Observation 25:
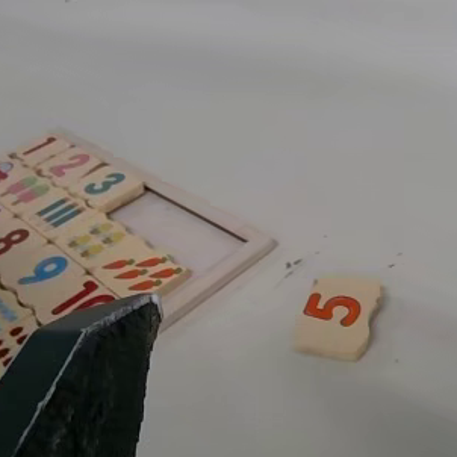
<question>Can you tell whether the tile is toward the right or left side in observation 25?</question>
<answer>right</answer>
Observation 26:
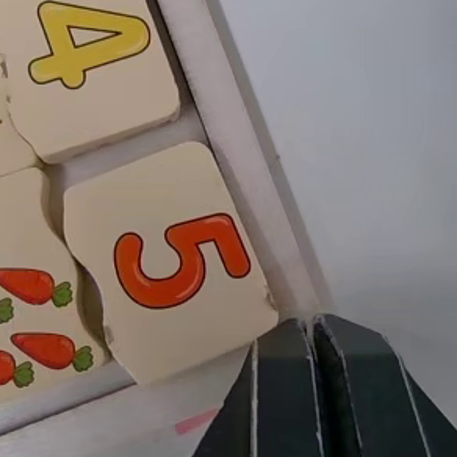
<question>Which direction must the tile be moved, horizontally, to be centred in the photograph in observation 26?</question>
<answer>right</answer>
